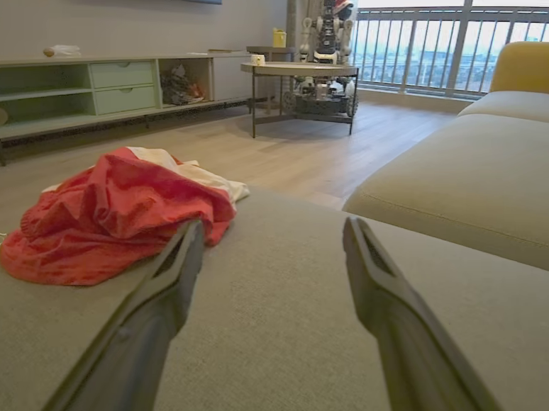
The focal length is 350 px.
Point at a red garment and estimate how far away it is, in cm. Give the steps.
Pixel: (101, 223)
Edges: (94, 166), (128, 267)
Apparent span = √((128 − 94)² + (267 − 166)²) = 107 px
Actual span ≈ 11.0 cm
Depth = focal length × actual span ÷ apparent span = 350 × 11.0 ÷ 107 = 36.0 cm
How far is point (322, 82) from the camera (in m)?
3.165
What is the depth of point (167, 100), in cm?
259.0
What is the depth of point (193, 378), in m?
0.261
